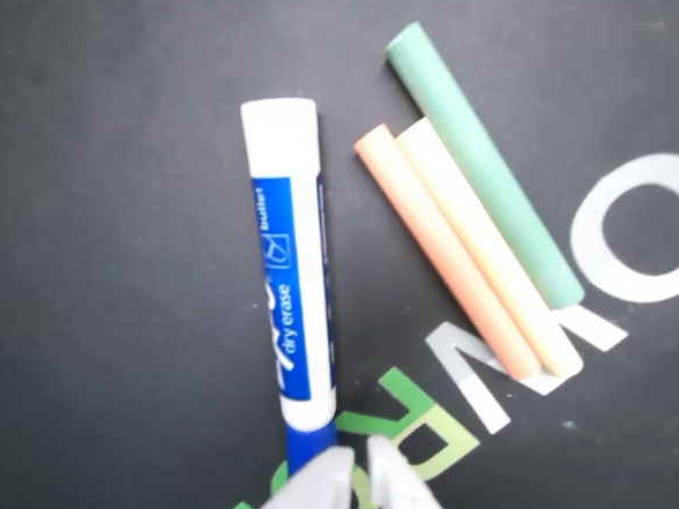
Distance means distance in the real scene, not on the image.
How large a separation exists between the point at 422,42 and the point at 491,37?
0.02 meters

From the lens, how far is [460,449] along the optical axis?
0.13 m

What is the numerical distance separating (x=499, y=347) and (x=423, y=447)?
0.05 meters

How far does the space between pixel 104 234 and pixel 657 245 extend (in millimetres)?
161

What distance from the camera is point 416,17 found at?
0.331 ft

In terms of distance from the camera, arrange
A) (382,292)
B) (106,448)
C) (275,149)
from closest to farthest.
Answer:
1. (275,149)
2. (382,292)
3. (106,448)

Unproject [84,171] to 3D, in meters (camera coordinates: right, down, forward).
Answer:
(-0.077, -0.025, 0.123)

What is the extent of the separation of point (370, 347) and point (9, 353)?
0.433ft

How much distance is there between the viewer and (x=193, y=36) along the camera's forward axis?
109 millimetres

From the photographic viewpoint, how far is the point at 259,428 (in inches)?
5.54

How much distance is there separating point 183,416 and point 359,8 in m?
0.14

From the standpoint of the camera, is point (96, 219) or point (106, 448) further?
point (106, 448)

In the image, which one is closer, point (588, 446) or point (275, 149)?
point (275, 149)

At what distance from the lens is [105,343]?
139 mm

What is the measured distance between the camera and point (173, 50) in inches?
4.35

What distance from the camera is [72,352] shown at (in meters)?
0.14

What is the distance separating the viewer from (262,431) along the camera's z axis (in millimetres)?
141

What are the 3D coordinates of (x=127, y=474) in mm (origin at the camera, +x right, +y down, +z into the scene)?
(-83, 86, 155)

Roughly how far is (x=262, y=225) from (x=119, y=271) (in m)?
0.06

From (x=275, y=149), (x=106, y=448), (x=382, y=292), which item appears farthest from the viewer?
(x=106, y=448)

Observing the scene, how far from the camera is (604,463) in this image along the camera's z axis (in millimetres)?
127

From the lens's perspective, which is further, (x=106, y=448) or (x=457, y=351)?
(x=106, y=448)

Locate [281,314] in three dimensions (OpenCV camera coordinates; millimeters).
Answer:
(-16, 16, 109)
